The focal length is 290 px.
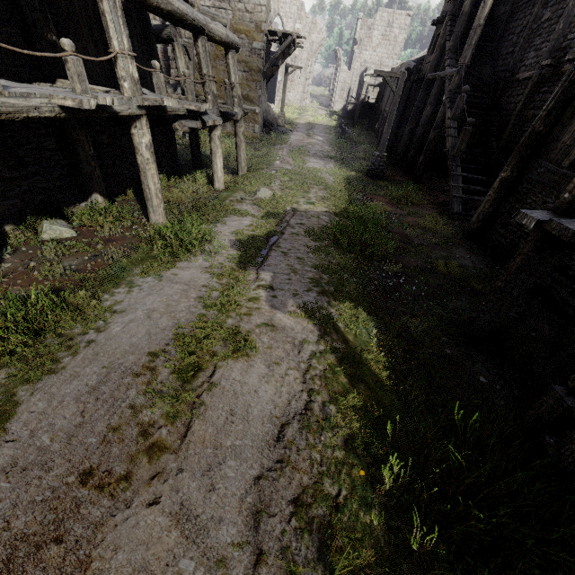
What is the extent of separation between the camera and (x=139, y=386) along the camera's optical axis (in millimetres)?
3293

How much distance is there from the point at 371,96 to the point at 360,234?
4085 cm

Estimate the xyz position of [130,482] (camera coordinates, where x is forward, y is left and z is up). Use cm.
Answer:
(253, 138, -171)

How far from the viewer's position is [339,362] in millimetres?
4059

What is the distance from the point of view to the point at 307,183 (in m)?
12.9

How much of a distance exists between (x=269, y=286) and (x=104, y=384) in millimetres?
3062

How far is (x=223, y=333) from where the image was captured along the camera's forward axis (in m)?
4.25

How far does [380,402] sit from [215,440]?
207 cm

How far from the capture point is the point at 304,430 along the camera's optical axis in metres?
3.08

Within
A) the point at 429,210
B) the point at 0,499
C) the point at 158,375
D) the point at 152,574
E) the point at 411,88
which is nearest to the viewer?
the point at 152,574

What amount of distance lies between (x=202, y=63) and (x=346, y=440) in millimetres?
11174

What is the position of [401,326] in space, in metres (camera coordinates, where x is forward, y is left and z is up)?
(4.90, -1.94, -0.67)

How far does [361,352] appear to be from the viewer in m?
4.24

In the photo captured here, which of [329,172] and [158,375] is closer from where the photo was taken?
[158,375]

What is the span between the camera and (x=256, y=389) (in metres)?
3.46

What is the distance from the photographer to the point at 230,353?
3869 millimetres

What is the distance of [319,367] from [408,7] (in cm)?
9365

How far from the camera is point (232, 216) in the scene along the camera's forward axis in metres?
8.31

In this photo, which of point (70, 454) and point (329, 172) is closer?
point (70, 454)

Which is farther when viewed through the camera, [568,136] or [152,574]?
[568,136]

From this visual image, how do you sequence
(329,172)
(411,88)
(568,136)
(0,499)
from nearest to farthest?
(0,499) → (568,136) → (329,172) → (411,88)

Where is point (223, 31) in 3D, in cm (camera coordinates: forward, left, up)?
(972, 217, 864)

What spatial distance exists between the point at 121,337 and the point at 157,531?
2.36m
